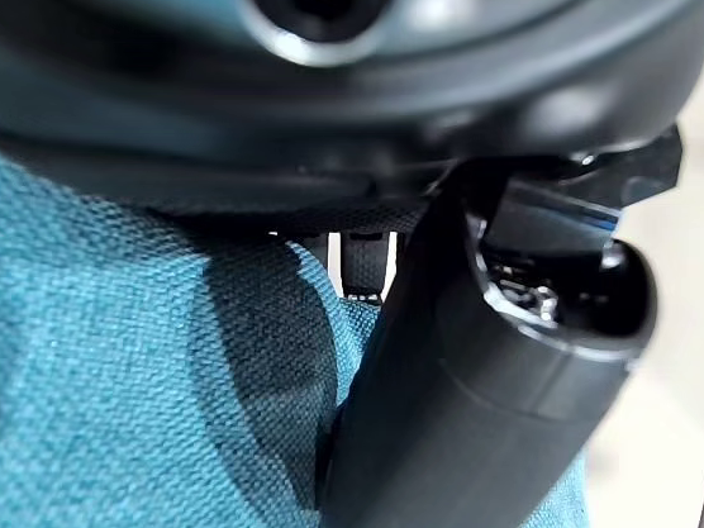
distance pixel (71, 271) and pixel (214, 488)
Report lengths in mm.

approximately 48 millimeters

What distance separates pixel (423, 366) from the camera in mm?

approximately 68 millimeters

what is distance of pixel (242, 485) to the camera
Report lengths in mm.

approximately 73 millimeters

